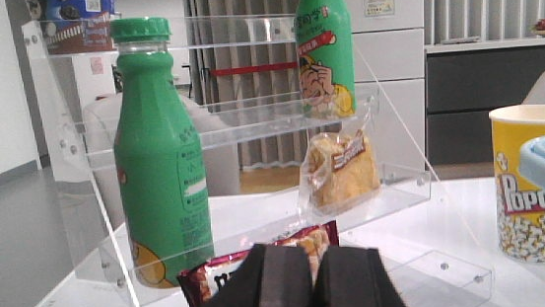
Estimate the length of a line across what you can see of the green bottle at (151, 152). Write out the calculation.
Real span ≈ 6.2 cm
Endpoints: (115, 158), (200, 145)
Span in pixels = √((200 - 115)² + (158 - 145)²) = 86 px
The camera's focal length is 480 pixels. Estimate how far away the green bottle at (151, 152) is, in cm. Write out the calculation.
Depth = focal length × real span / span in pixels = 480 × 6.2 / 86 = 34.6 cm
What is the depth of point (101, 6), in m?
0.44
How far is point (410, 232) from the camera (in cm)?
72.0
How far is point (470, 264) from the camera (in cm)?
60.3
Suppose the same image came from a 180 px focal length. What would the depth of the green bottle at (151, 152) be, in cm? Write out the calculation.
Depth = focal length × real span / span in pixels = 180 × 6.2 / 86 = 13.0 cm
